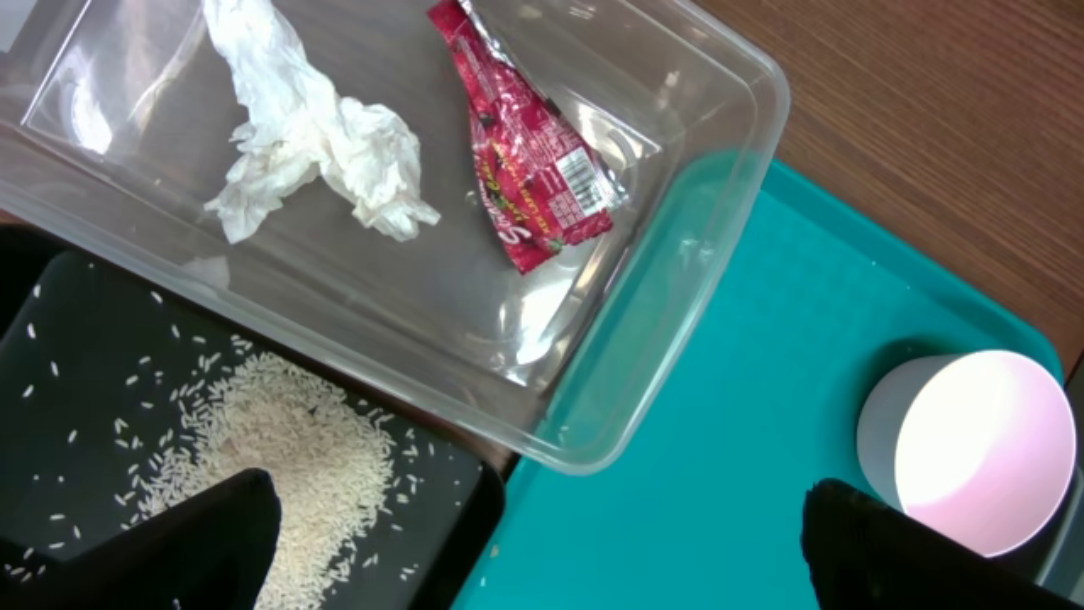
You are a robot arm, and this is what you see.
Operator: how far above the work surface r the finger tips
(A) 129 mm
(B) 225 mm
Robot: (B) 225 mm
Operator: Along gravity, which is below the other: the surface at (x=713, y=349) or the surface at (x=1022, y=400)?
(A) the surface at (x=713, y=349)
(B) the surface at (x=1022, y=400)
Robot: (A) the surface at (x=713, y=349)
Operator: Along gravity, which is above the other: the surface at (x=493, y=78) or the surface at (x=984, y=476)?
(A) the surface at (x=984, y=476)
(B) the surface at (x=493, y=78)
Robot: (B) the surface at (x=493, y=78)
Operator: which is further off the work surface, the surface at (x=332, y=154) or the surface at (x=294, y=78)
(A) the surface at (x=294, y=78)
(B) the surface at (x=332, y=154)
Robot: (A) the surface at (x=294, y=78)
